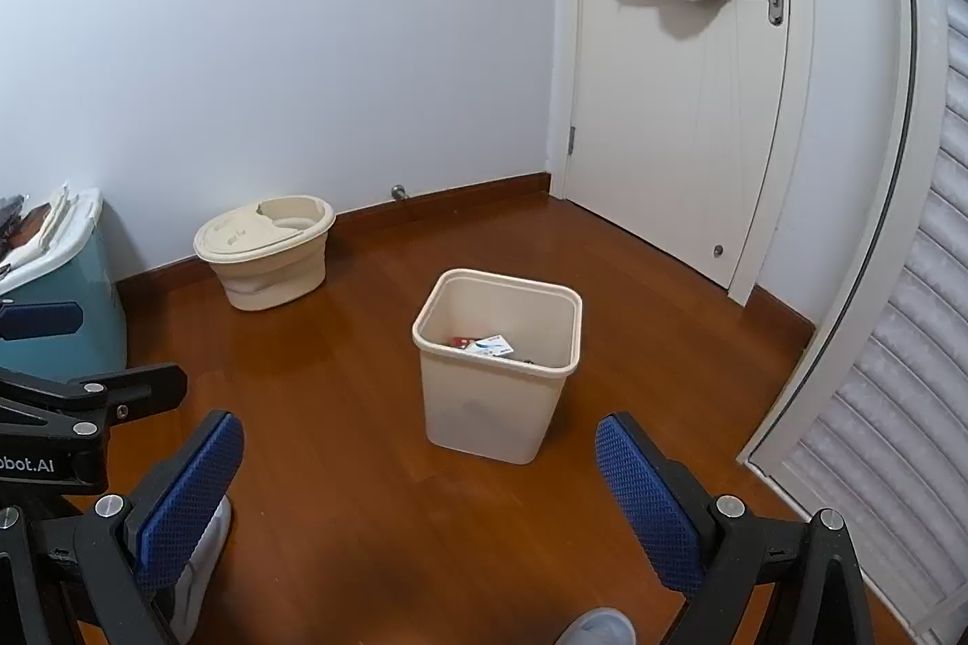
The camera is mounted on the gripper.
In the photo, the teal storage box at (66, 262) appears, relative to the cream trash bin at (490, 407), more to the left.
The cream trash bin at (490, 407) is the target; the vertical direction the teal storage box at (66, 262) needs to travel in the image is down.
